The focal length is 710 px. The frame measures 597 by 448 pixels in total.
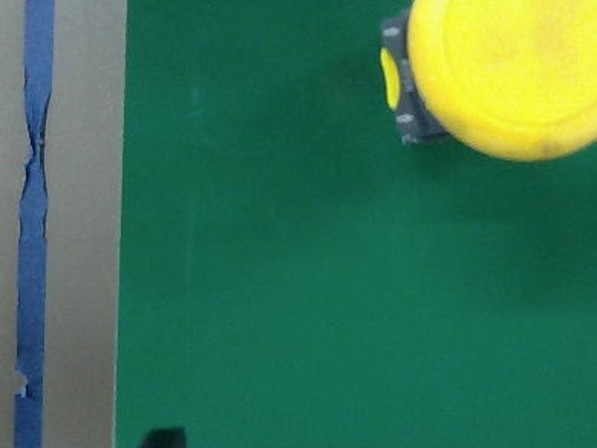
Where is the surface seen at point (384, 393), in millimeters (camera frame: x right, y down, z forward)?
(23, 44, 188)

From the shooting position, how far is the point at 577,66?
123 millimetres

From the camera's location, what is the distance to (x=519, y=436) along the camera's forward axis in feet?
0.617

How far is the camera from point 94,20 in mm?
247

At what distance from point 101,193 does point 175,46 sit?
94 mm

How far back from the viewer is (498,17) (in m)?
0.123

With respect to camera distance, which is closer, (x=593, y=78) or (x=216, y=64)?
(x=593, y=78)

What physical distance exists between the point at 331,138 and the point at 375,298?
4.3cm

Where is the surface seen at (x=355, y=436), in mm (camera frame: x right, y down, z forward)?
(15, 56, 190)

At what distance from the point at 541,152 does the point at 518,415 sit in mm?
89

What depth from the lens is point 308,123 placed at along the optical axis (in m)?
0.178

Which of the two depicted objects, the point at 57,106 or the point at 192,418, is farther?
the point at 57,106

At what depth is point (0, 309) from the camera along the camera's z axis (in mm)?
261

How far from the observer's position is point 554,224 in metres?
0.180

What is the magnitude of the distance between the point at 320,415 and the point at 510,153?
0.306 feet

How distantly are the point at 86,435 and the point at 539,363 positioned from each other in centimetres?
16.6

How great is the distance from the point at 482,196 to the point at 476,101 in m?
0.060

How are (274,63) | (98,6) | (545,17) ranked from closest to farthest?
(545,17) < (274,63) < (98,6)

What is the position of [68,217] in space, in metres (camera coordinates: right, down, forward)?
(-0.081, -0.002, 0.256)

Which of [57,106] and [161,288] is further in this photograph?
[57,106]

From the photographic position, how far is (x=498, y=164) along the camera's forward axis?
0.179 meters

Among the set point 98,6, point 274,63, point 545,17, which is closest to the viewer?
point 545,17

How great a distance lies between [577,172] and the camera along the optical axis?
0.584 feet
